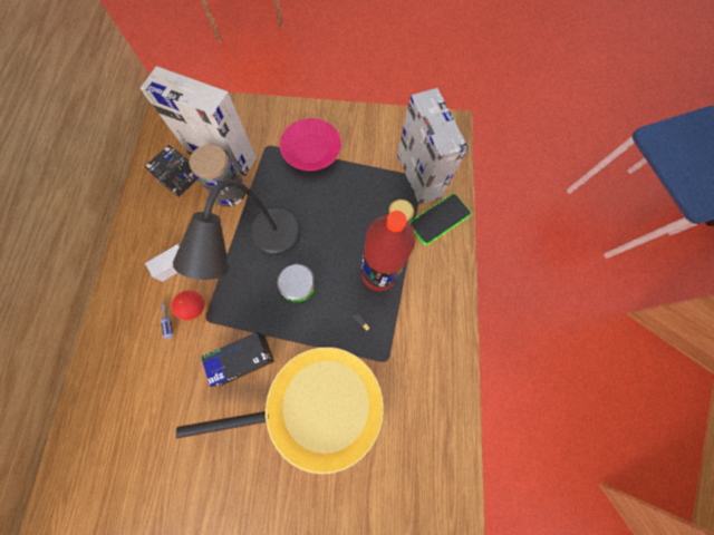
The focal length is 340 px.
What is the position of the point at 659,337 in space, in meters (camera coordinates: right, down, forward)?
(1.411, 0.325, 1.586)

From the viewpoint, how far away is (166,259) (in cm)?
77.8

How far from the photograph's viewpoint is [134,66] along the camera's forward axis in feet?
2.890

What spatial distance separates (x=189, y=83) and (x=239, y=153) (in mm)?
172

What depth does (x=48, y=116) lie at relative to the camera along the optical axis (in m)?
0.654

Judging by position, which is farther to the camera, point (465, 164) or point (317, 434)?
point (465, 164)

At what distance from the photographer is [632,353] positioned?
1.565 m

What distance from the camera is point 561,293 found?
5.377 feet

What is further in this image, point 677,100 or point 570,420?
point 677,100

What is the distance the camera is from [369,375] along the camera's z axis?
722 millimetres

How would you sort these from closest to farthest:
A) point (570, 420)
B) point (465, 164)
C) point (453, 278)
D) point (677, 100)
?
point (453, 278) < point (465, 164) < point (570, 420) < point (677, 100)

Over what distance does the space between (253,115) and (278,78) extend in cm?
122.6

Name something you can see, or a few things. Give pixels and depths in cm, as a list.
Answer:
- can [296,282]: 77.7 cm
- plate [310,144]: 91.9 cm
- jar [214,171]: 73.3 cm
- pan [315,411]: 73.0 cm

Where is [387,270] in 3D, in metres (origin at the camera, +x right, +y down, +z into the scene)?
(0.058, 0.005, 0.643)

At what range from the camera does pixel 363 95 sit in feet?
6.380

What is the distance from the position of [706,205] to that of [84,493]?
2063 millimetres

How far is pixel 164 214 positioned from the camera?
85.6 centimetres

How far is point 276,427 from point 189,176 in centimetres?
63.2
